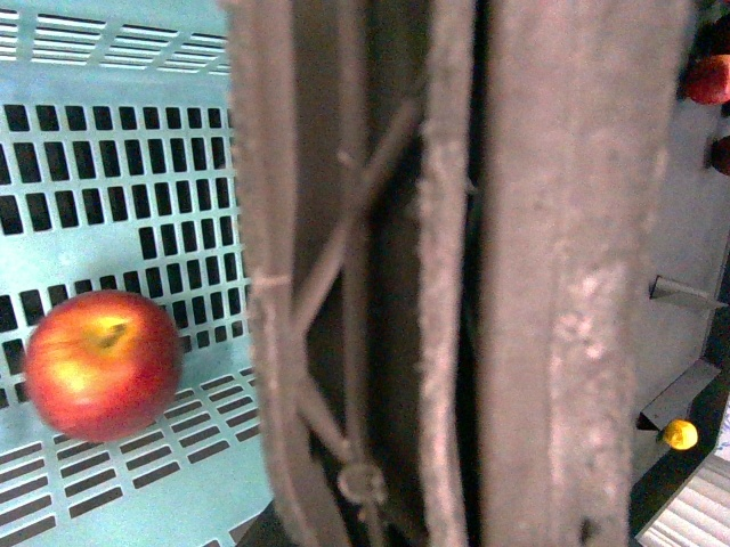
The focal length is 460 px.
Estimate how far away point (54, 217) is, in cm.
25.6
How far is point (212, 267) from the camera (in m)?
0.32
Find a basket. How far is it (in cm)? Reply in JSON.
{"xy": [124, 137], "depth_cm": 26.7}
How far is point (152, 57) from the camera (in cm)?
24.2
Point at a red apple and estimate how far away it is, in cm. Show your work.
Location: (104, 362)
Edge pixels: (94, 292), (112, 440)
Span in the image = √((112 - 94)² + (440 - 292)²) = 149 px
True span ≈ 8.1 cm
Depth = focal length · true span / span in the image = 460 · 8.1 / 149 = 25.0 cm
